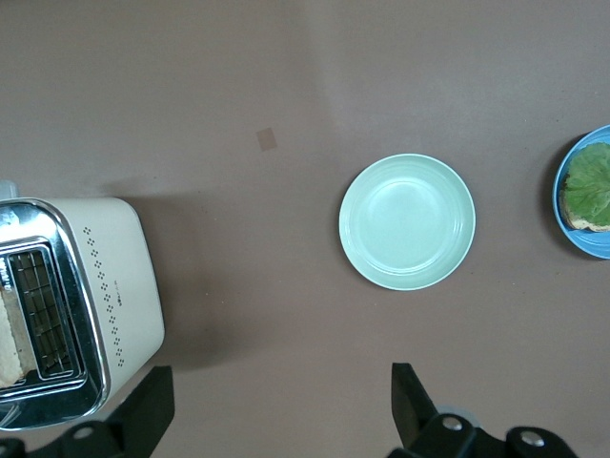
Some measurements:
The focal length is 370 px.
The blue plate at (407, 209) has a width of 0.198 m.
From the viewpoint of this photo, the blue plate at (407, 209) is 0.548 m away.
From the viewpoint of this photo, the toaster at (81, 319) is 0.386 m away.
